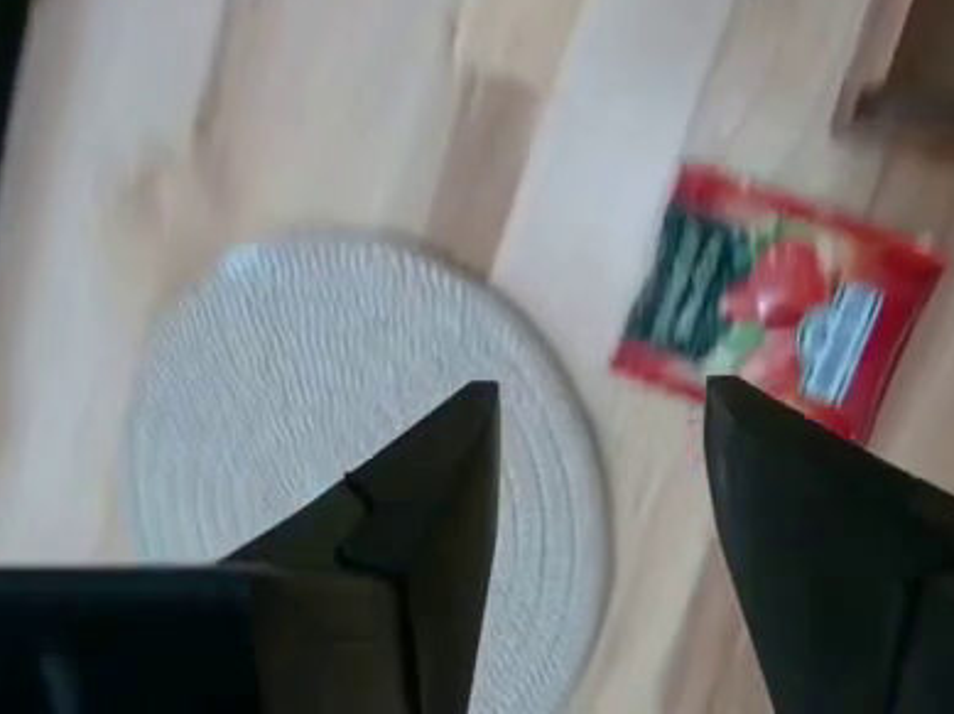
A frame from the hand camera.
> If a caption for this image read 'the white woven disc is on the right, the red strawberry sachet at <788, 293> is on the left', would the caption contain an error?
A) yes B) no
A) yes
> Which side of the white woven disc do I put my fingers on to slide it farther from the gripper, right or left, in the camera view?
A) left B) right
B) right
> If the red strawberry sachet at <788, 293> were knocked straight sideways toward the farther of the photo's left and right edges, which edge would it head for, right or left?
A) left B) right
A) left
